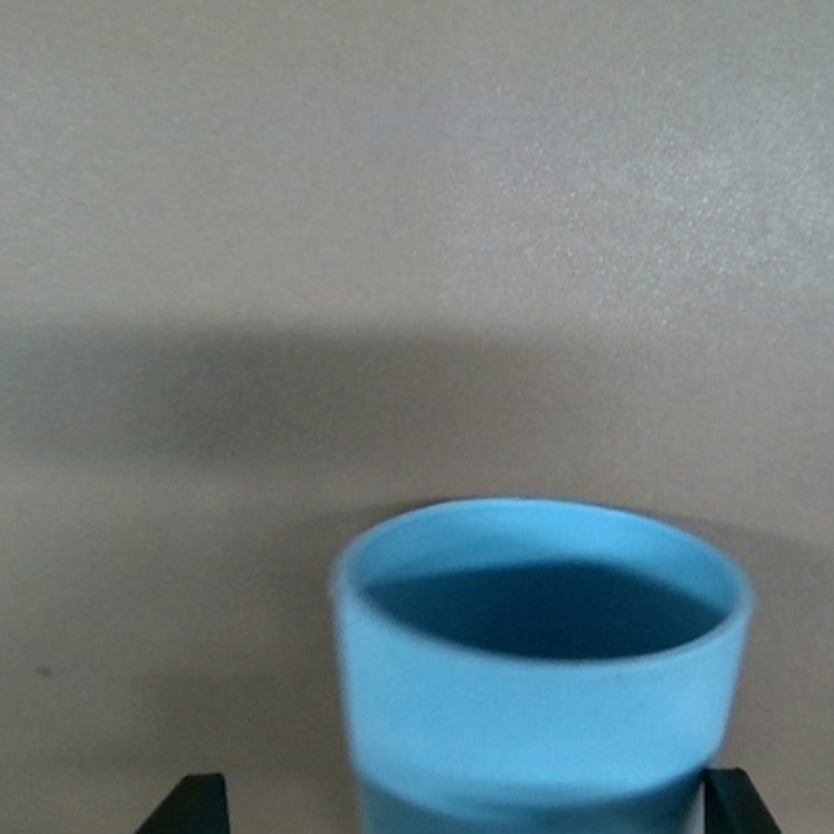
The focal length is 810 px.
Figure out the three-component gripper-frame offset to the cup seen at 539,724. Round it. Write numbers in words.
right: one centimetre, then up: two centimetres, then back: three centimetres
